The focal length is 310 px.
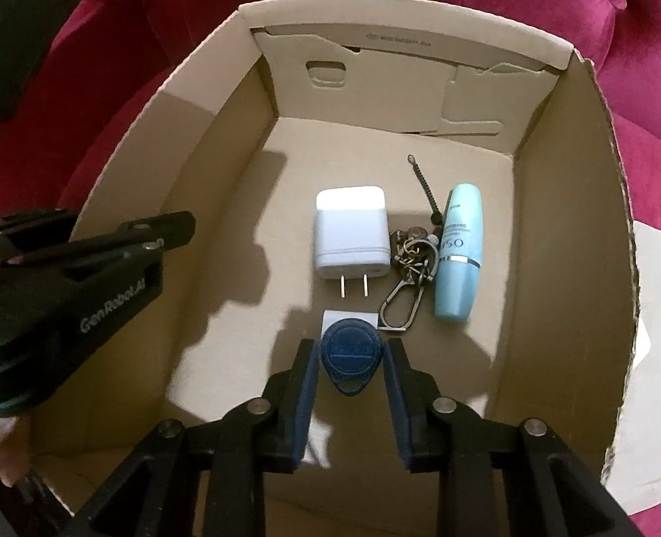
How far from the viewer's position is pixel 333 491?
15.0 cm

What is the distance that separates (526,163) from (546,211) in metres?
0.06

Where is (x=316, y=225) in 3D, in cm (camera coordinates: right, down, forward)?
(-0.8, -2.6, 18.2)

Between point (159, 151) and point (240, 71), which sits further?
point (240, 71)

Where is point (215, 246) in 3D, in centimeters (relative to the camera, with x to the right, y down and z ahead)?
(-8.5, -1.6, 21.3)

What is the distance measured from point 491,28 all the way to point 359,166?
13.8 centimetres

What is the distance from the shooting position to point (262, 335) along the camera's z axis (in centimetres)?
18.9

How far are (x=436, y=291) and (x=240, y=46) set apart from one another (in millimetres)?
203

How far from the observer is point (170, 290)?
0.576 feet

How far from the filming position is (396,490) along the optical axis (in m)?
0.14

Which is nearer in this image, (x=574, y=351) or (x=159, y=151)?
(x=574, y=351)

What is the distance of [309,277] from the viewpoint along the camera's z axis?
0.20 m

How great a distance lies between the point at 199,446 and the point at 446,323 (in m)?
0.15

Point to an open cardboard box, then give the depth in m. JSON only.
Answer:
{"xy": [576, 233], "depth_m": 0.105}

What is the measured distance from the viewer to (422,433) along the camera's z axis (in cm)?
6.8

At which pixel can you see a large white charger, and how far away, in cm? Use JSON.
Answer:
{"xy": [352, 233], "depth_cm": 17.3}

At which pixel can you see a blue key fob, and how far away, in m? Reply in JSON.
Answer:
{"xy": [350, 354], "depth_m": 0.125}

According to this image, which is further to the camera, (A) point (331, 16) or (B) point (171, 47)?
(B) point (171, 47)

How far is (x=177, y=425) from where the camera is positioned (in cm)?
6.6

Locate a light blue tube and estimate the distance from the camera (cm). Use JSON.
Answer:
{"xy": [459, 258], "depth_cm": 16.1}

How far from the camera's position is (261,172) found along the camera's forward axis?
23.1 cm
